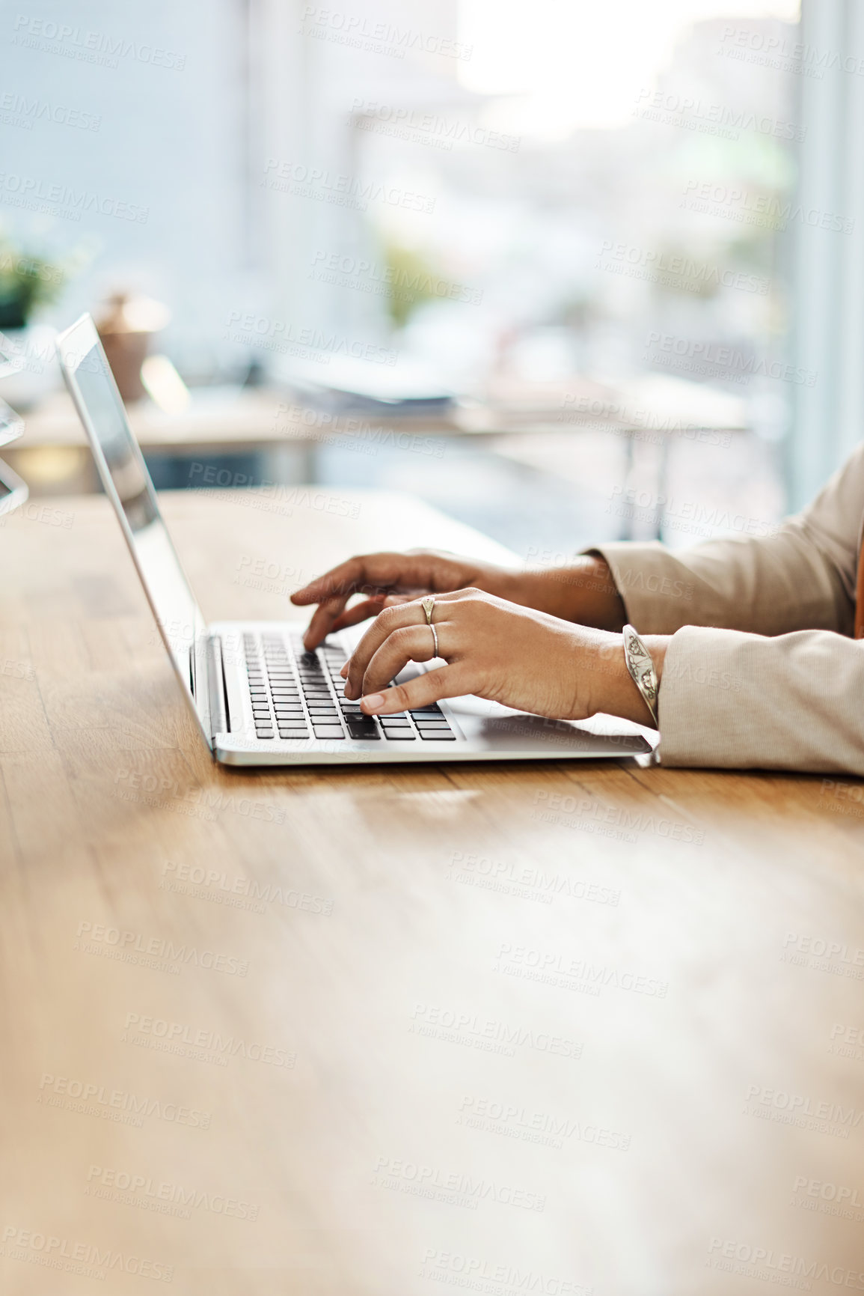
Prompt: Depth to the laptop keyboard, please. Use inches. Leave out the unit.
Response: 40

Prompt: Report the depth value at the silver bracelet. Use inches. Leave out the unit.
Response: 38

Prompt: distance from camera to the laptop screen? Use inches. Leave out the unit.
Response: 42

